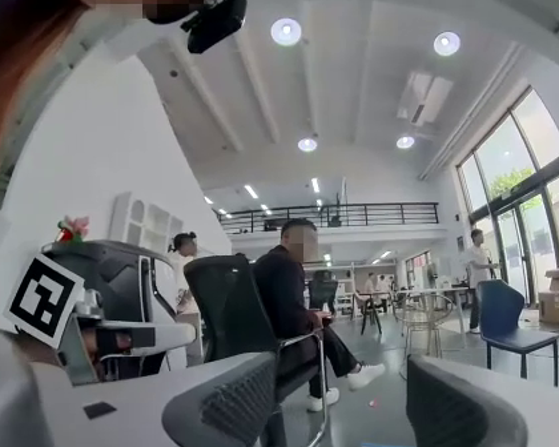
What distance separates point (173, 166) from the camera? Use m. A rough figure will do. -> 3.3
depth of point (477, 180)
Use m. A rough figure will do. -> 3.9
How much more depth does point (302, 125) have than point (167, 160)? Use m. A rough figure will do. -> 3.5
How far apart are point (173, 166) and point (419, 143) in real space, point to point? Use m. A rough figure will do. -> 7.0
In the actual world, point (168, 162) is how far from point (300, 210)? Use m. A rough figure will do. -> 4.8
